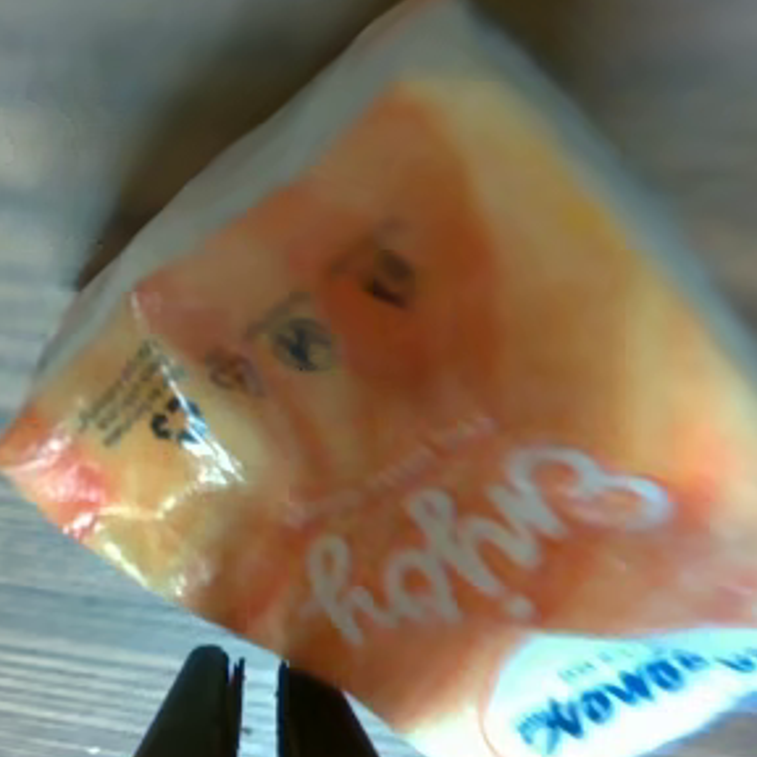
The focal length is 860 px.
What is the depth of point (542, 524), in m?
0.078
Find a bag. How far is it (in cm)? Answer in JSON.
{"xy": [413, 424], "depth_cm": 7.6}
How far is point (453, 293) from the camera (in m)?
0.072
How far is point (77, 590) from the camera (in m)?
0.121
